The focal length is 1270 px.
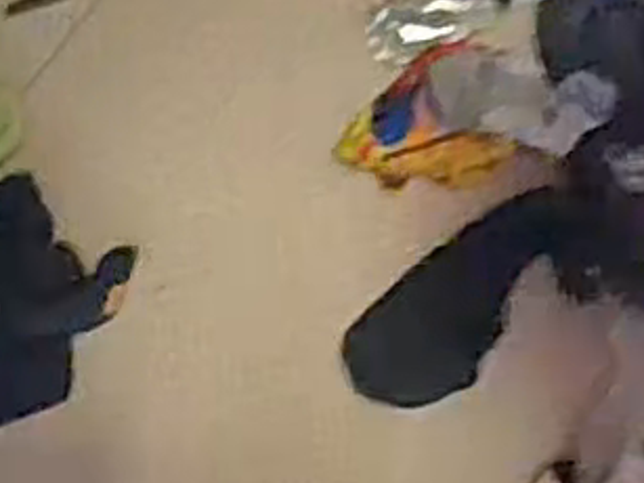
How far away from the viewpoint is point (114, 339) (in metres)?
1.07

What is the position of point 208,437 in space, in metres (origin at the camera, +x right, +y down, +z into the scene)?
(-0.097, 0.162, 1.080)

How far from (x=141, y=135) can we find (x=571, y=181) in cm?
34.4

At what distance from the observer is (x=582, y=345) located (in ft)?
3.52

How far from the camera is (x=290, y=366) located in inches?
42.89

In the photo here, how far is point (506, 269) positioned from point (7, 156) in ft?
1.36

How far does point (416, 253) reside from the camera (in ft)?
3.55

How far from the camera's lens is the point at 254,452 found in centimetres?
108.4

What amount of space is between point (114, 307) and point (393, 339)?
0.23 meters

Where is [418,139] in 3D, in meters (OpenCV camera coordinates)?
(0.075, -0.084, 1.062)

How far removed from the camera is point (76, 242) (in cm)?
104.9

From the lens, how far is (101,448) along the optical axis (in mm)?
1066

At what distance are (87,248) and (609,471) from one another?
433 millimetres

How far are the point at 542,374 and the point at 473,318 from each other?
0.07m

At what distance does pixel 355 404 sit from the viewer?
109.3cm

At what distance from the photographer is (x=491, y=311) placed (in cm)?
108.5

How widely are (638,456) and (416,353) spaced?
6.98 inches

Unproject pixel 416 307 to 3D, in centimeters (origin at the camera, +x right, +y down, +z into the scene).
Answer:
(7.3, 5.2, 109.0)
